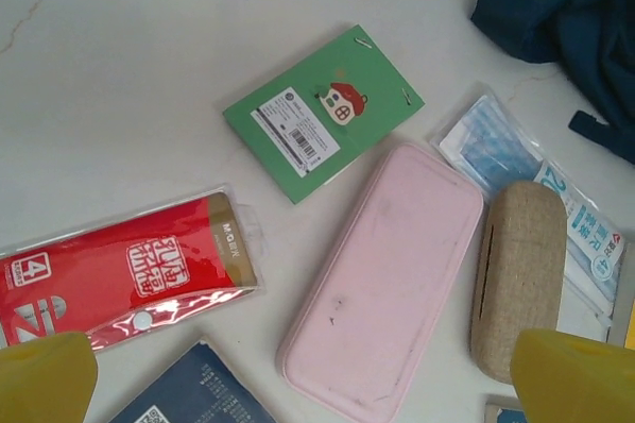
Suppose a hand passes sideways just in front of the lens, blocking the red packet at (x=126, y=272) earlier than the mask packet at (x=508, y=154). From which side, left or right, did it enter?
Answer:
left
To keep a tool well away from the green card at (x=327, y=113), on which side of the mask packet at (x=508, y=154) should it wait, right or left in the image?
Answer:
right
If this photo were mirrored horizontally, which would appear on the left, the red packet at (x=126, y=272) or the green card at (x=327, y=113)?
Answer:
the green card
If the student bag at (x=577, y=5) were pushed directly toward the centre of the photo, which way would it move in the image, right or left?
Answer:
left
